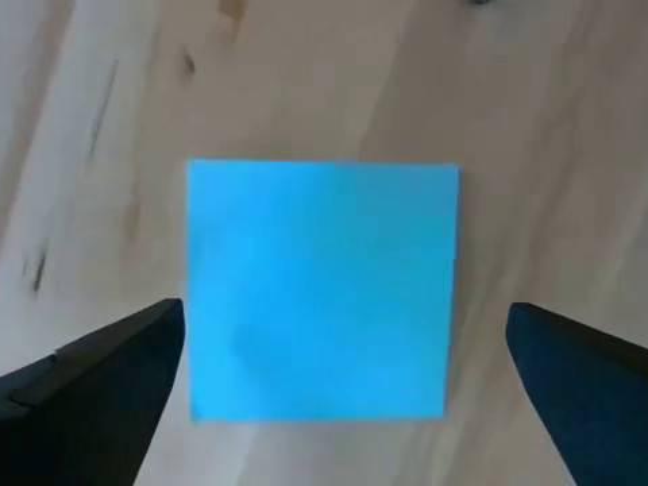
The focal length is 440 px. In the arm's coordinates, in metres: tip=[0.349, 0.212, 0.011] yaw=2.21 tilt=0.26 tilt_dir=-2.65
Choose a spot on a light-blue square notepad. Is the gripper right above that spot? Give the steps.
Light-blue square notepad: pixel (320, 289)
Where the gripper would land: (348, 306)
Gap right in the picture ≈ -0.009 m
Gap up in the picture ≈ 0.005 m
Picture right, in the arm's axes = (cos(yaw), sin(yaw)) = (cos(2.21), sin(2.21)) = (-0.597, 0.803)
Picture up, in the arm's axes = (-sin(yaw), cos(yaw)) = (-0.803, -0.597)
Move = gap right * picture right + gap up * picture up = -0.009 * (-0.597, 0.803) + 0.005 * (-0.803, -0.597) = (0.001, -0.010) m
Target = tip + move = (0.349, 0.212) + (0.001, -0.010) = (0.350, 0.202) m
Length of the move = sqrt(0.001^2 + (-0.010)^2) = 0.010 m
Lined up (within 0.02 m)? 0.010 < 0.02, so yes
